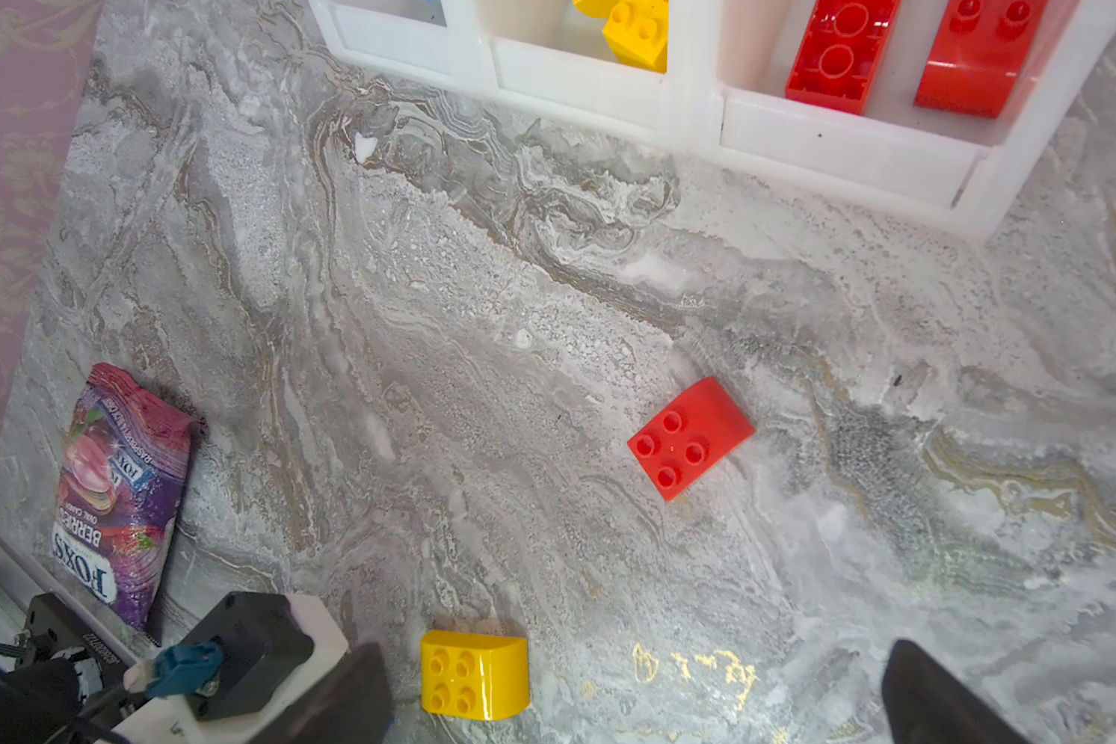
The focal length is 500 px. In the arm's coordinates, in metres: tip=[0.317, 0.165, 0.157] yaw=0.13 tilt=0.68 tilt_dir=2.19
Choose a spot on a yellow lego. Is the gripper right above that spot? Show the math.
Yellow lego: at (475, 667)
Spot straight below the gripper: (740, 539)
Offset right in the picture ≈ -0.131 m
Offset up in the picture ≈ -0.063 m
Picture right, in the arm's axes = (cos(yaw), sin(yaw)) = (cos(0.13), sin(0.13)) = (0.992, 0.130)
Picture up, in the arm's axes = (-sin(yaw), cos(yaw)) = (-0.130, 0.992)
Move = offset right × picture right + offset up × picture up = -0.131 × (0.992, 0.130) + (-0.063) × (-0.130, 0.992) = (-0.122, -0.080) m
New position = tip + move = (0.317, 0.165) + (-0.122, -0.080) = (0.195, 0.085) m
Distance to move = √((-0.122)² + (-0.080)²) = 0.146 m
Lined up (within 0.02 m)? 0.146 ≥ 0.02, so no
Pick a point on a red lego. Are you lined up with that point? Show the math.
Red lego: at (694, 434)
Spot straight below the gripper: (740, 539)
Offset right in the picture ≈ -0.015 m
Offset up in the picture ≈ 0.044 m
Picture right, in the arm's axes = (cos(yaw), sin(yaw)) = (cos(0.13), sin(0.13)) = (0.992, 0.130)
Picture up, in the arm's axes = (-sin(yaw), cos(yaw)) = (-0.130, 0.992)
Move = offset right × picture right + offset up × picture up = -0.015 × (0.992, 0.130) + 0.044 × (-0.130, 0.992) = (-0.021, 0.042) m
New position = tip + move = (0.317, 0.165) + (-0.021, 0.042) = (0.296, 0.207) m
Distance to move = √((-0.021)² + 0.042²) = 0.047 m
Lined up (within 0.02 m)? 0.047 ≥ 0.02, so no
